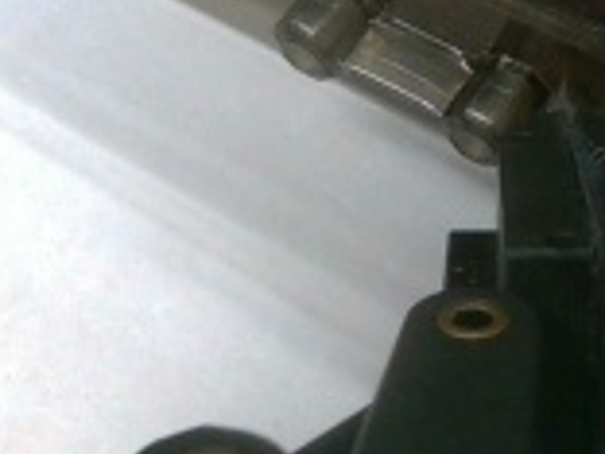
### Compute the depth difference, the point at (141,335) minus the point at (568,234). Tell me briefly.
About 7.9 cm further away.

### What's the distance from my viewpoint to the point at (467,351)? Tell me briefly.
Maybe 6.4 cm.

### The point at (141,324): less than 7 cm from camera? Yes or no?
No.

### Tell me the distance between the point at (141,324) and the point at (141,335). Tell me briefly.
0.2 cm or so.

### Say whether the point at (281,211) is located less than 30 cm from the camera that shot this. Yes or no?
Yes.

